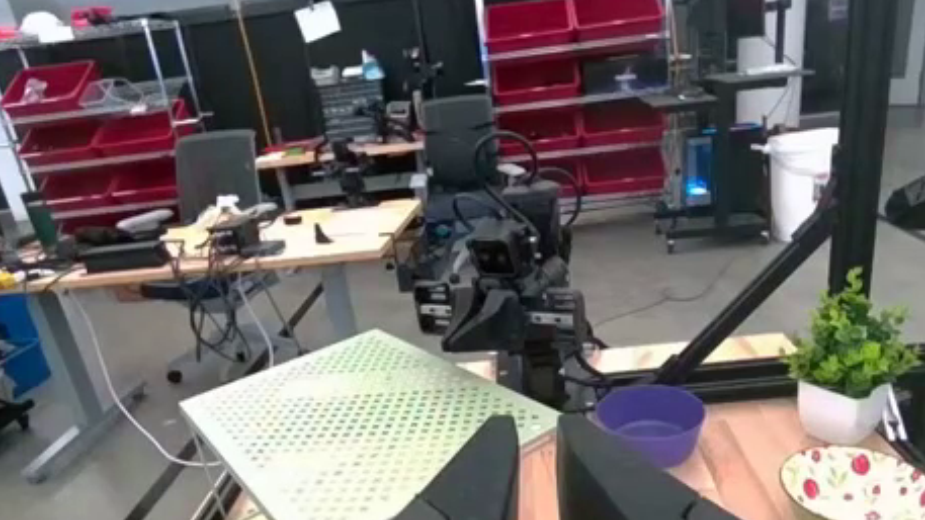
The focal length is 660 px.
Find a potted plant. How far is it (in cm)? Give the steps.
Position in the image: (847, 363)
Edge pixels: (804, 425), (883, 309)
Size in the image = sqrt((883 - 804)**2 + (425 - 309)**2) = 140 px
Real size ~ 14.4 cm
Depth = focal length * real size / size in the image = 660 * 14.4 / 140 = 67.9 cm
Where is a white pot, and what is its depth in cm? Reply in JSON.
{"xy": [836, 417], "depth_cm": 67.7}
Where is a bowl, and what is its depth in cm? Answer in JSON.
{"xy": [865, 498], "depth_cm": 58.9}
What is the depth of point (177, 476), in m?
2.470
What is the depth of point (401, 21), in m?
4.337
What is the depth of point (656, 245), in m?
4.155
